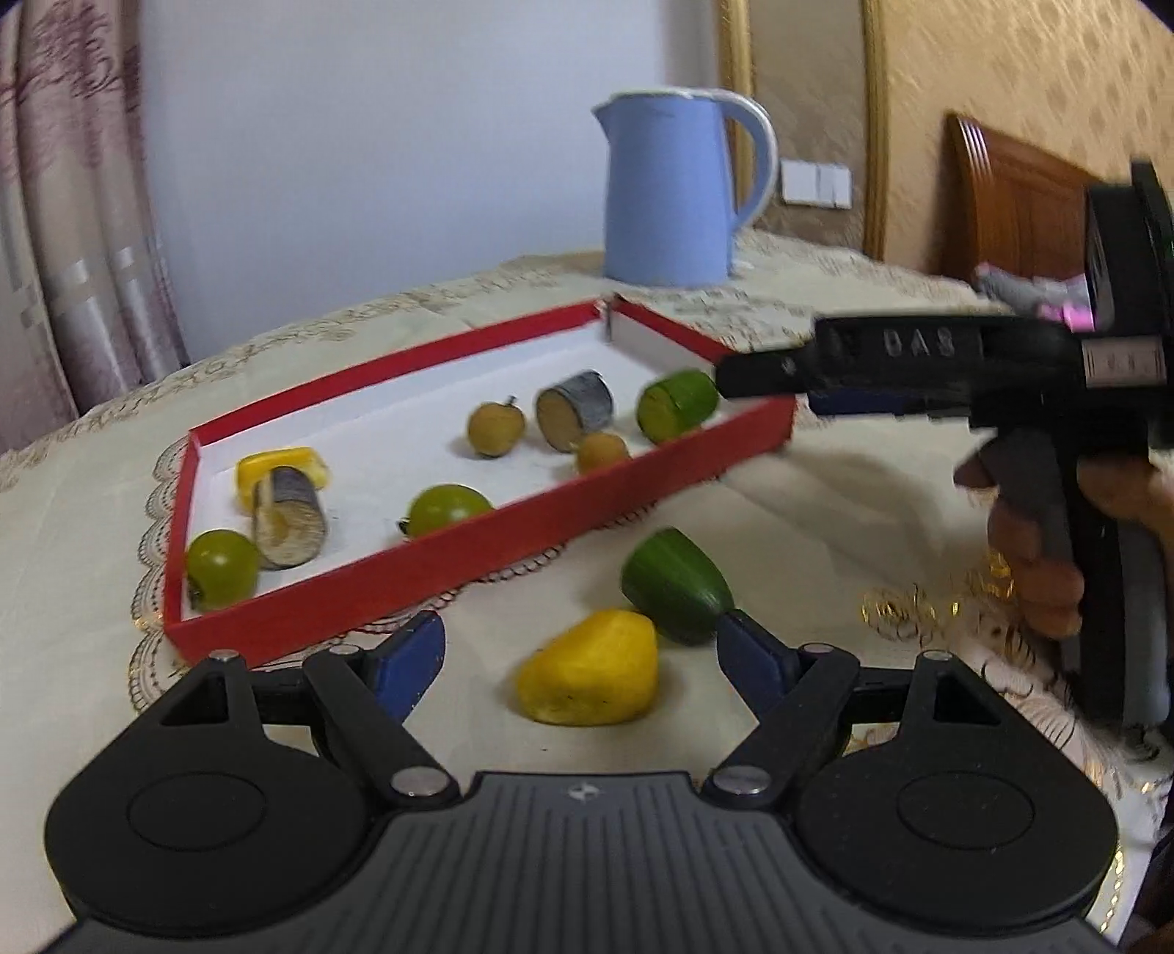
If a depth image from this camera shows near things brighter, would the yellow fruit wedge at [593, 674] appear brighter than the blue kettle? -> Yes
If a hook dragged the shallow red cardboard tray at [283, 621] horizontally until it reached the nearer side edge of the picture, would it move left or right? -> Left
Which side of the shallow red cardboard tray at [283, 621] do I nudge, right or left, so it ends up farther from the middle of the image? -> Right
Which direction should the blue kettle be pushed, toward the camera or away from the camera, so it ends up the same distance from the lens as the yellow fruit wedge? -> Toward the camera
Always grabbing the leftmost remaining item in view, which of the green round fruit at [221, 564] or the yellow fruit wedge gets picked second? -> The yellow fruit wedge
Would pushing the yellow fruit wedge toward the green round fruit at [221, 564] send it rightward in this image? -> No
